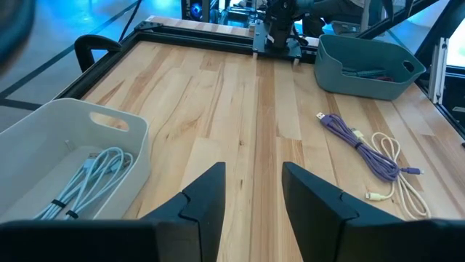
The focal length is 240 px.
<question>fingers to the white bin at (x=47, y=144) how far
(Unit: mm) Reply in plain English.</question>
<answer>That's about 317 mm.</answer>
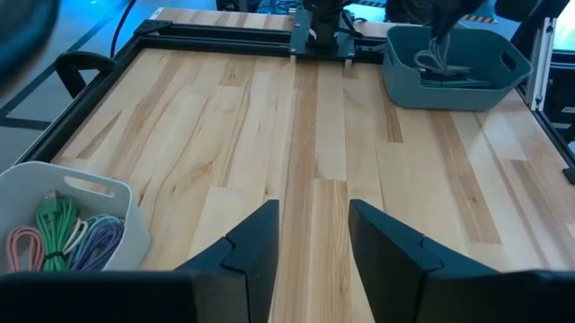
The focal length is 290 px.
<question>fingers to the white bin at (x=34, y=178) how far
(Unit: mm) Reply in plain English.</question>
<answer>That's about 336 mm.</answer>
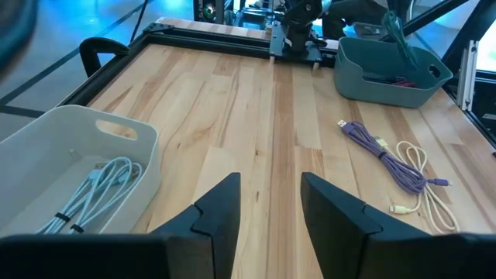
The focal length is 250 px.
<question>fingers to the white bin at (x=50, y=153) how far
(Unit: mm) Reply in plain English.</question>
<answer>That's about 317 mm.</answer>
